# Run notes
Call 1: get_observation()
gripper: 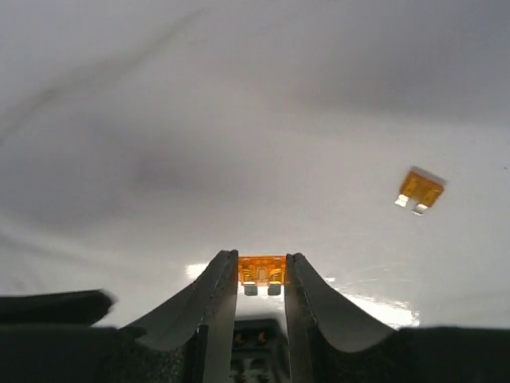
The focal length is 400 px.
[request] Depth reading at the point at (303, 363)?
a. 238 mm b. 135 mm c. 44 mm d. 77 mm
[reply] d.
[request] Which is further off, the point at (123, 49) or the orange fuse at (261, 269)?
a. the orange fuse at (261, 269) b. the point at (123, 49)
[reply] b.
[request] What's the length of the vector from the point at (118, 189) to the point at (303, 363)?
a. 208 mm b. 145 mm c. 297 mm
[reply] a.
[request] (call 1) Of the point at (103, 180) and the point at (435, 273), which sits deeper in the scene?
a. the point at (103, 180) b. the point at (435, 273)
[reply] a.
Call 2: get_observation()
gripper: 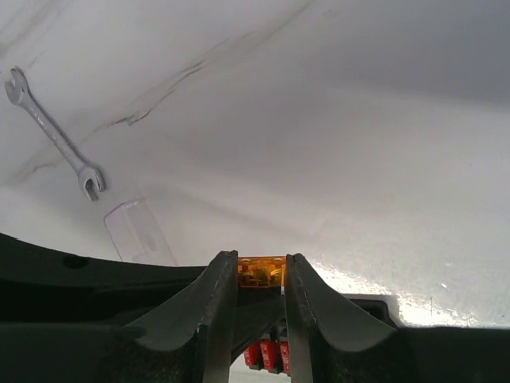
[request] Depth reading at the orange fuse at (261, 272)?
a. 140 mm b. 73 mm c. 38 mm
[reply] a.
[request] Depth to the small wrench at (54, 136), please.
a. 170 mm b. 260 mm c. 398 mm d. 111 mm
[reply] c.
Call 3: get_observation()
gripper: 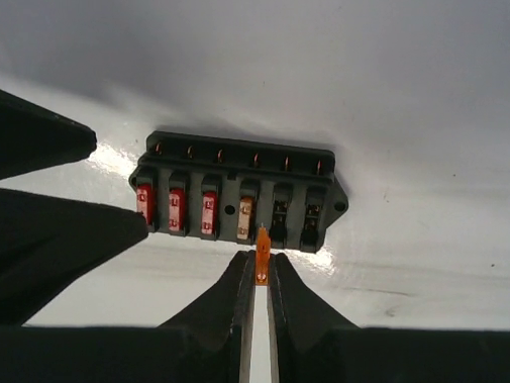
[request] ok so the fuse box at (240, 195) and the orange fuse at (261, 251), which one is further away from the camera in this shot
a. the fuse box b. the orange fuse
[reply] a.
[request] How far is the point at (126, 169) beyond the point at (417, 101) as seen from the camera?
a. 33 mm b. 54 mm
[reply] a.
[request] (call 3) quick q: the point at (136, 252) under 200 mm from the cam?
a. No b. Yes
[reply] a.
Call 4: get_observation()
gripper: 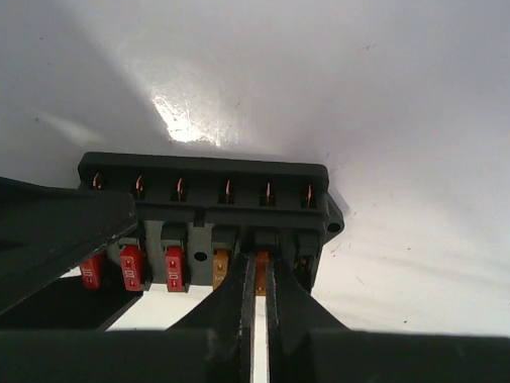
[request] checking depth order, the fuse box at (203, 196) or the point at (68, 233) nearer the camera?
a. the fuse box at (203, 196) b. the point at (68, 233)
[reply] b.
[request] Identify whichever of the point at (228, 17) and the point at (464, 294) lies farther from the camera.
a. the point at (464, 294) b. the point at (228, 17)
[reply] a.
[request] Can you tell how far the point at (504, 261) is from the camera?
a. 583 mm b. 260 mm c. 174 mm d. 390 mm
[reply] c.
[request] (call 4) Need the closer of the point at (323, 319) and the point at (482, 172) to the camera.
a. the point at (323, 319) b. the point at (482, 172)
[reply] a.
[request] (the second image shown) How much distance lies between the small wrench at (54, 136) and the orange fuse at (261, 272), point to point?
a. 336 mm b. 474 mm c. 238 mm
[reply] a.
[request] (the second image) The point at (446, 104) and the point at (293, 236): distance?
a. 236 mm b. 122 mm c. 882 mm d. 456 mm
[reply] b.
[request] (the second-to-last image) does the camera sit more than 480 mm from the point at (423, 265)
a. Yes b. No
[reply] b.
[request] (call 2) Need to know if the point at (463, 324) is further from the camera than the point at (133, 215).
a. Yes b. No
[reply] b.
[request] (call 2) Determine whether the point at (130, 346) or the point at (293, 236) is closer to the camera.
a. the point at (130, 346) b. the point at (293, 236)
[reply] a.
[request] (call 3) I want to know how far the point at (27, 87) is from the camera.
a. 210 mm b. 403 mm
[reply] a.
